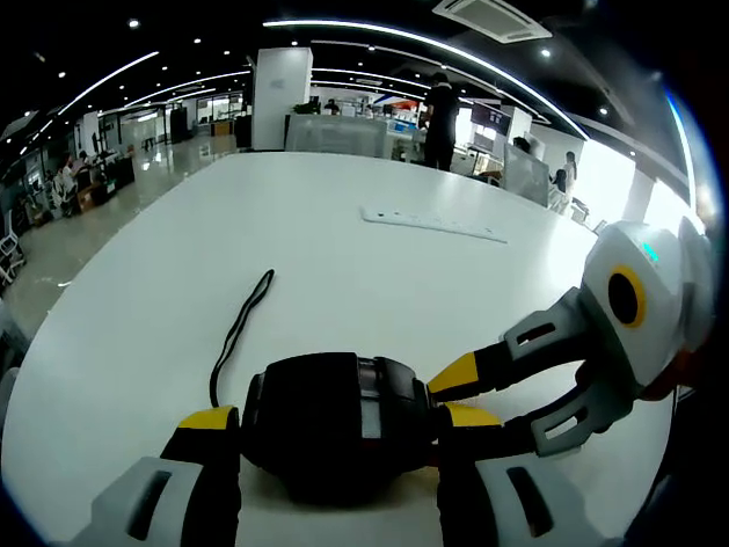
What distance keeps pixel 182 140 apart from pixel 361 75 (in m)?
4.763

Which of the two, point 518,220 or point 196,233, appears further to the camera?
point 518,220

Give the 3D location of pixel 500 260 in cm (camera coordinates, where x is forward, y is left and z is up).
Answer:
(35.6, -22.0, 2.4)

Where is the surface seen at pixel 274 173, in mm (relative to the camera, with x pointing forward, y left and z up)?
(538, 217, 248)

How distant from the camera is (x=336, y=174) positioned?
577 mm

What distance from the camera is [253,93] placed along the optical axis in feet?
12.913

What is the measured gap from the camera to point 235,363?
0.154 metres

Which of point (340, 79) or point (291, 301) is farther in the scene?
point (340, 79)

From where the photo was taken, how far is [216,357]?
0.501 ft

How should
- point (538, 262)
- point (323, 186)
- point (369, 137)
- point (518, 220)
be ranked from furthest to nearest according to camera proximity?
point (369, 137)
point (518, 220)
point (323, 186)
point (538, 262)

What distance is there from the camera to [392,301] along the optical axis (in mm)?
236

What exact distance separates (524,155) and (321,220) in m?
1.396

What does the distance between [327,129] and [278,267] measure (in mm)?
948

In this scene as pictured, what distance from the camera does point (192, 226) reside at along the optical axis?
29.7cm

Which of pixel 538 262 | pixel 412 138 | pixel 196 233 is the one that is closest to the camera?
pixel 196 233

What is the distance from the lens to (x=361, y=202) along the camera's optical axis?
1.441 ft

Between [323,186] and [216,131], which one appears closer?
[323,186]

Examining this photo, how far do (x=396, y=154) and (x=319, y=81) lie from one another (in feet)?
12.588

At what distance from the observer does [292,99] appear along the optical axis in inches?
167.67

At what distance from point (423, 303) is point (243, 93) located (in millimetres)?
6402

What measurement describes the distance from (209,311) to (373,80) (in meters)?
7.103

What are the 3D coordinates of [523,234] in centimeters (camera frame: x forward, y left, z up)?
(50.0, -38.3, 9.8)

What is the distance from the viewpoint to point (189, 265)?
0.228 m
